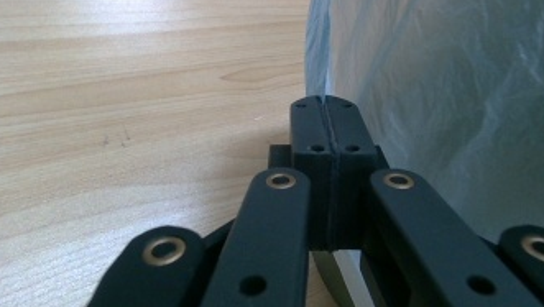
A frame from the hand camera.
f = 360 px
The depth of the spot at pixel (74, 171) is 18.3 cm.
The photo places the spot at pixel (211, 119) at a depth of 22.4 cm.
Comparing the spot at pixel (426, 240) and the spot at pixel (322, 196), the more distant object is the spot at pixel (322, 196).
